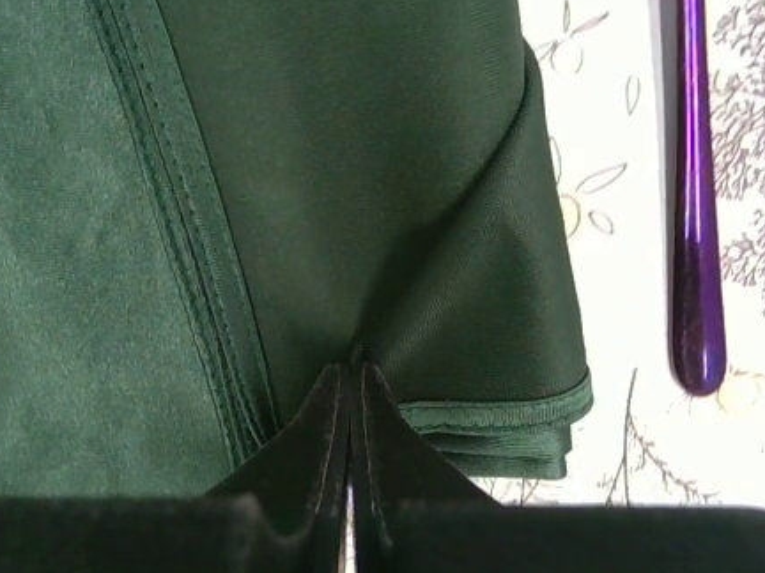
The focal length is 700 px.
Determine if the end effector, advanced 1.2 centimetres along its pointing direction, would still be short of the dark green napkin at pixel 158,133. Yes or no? yes
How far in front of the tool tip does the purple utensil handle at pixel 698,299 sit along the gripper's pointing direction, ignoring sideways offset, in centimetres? I'd say 1.2 centimetres.
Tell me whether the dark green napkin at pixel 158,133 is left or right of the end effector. That's left.
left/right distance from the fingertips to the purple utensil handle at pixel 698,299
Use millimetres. Best guess: 74 millimetres to the right.
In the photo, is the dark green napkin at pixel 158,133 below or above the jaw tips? The dark green napkin at pixel 158,133 appears above the jaw tips in the photo.
